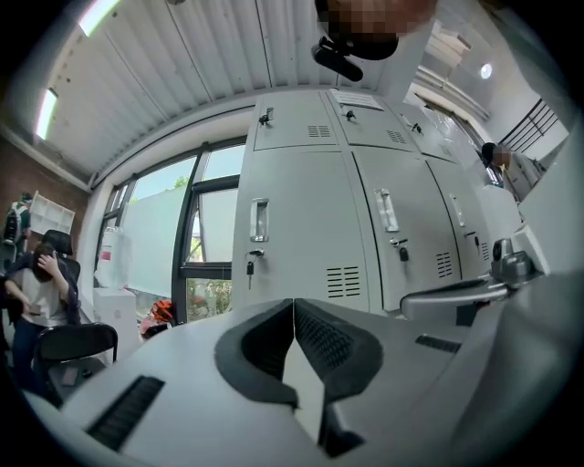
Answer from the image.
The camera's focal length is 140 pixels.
**Question:** From where the camera stands, is pixel (252,210) or pixel (347,304) closer?
**Answer:** pixel (347,304)

**Question:** Which is nearer to the camera, would you say: the key @ (251,271) or the locker door @ (306,196)?
**Answer:** key

**Question:** distance from the key @ (251,271) to the locker doors @ (301,229)? Answer in centimetres.
**Answer:** 13.0

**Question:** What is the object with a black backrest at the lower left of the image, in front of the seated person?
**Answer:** It is a chair.

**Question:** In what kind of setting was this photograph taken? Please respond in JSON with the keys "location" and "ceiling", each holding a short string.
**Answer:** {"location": "indoor room", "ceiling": "white and ribbed, with strip lights"}

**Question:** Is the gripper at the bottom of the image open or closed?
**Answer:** The gripper appears to be closed, with the far ends of its two black jaws meeting.

